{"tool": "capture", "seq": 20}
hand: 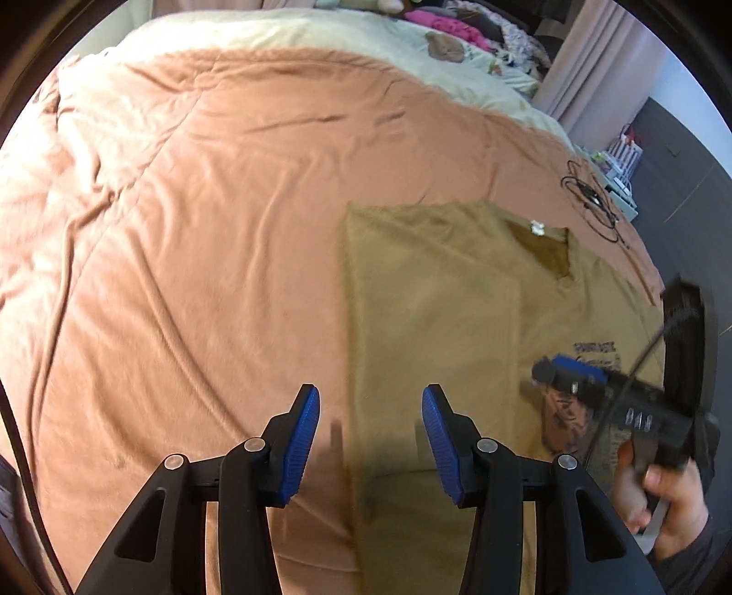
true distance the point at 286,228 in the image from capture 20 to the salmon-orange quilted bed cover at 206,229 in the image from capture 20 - 7.4 cm.
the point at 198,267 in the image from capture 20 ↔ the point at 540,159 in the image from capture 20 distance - 68.0 cm.
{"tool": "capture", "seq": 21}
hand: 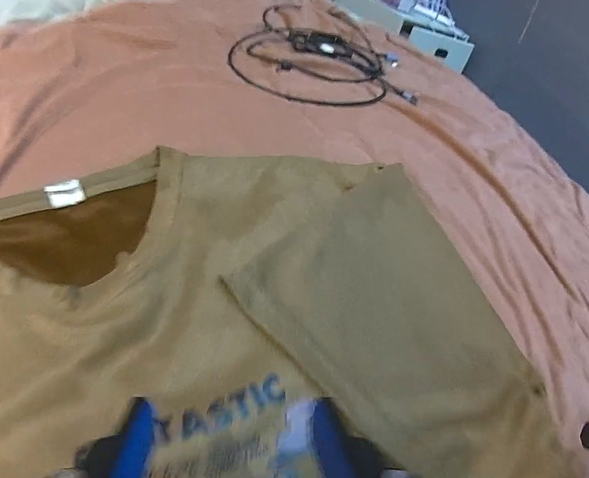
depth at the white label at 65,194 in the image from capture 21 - 23.6 cm.
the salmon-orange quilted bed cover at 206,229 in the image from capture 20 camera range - 21.1 cm.
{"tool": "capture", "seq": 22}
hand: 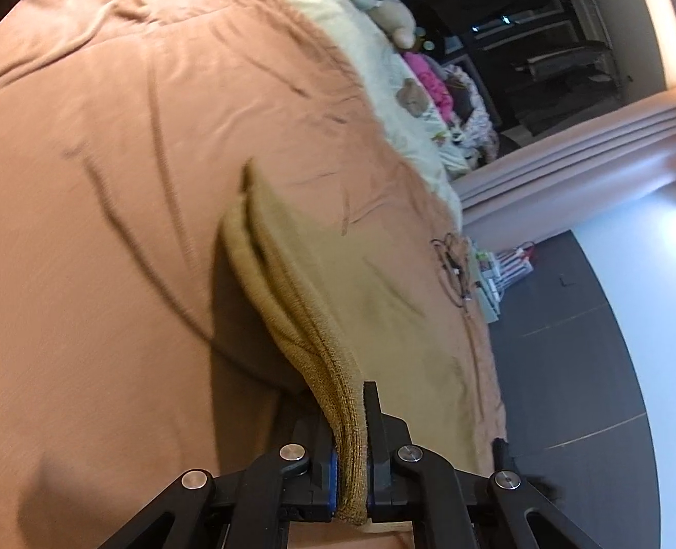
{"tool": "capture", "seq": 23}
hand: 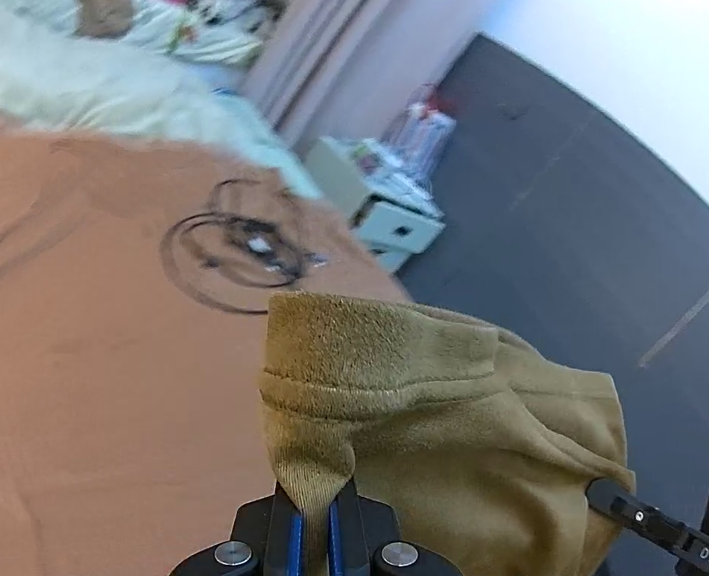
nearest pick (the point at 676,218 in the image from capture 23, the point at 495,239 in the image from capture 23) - The point at 676,218 in the image from capture 23.
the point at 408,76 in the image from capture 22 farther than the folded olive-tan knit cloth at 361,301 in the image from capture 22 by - 89.2 cm.
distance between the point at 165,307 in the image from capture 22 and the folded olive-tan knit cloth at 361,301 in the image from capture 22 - 24.8 cm.
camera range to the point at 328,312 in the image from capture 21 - 22.2 cm.
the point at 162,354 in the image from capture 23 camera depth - 44.8 cm.
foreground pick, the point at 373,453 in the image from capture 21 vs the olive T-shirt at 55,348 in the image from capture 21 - The point at 373,453 in the image from capture 21.
